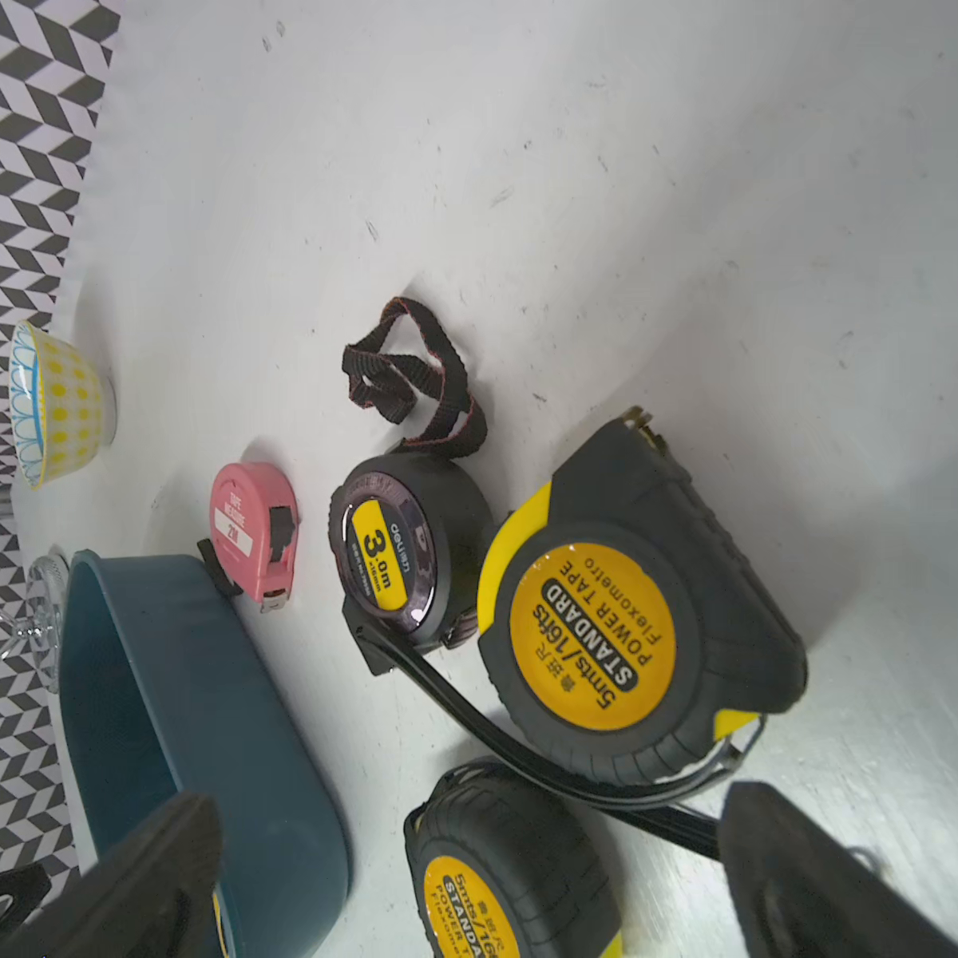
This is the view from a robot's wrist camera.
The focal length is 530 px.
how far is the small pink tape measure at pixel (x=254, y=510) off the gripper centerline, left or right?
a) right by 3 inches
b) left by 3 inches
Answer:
b
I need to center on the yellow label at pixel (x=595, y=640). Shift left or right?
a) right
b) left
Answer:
a
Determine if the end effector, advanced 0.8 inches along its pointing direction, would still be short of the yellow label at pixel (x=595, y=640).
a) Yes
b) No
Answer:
a
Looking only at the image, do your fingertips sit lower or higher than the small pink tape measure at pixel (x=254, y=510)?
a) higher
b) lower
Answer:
b
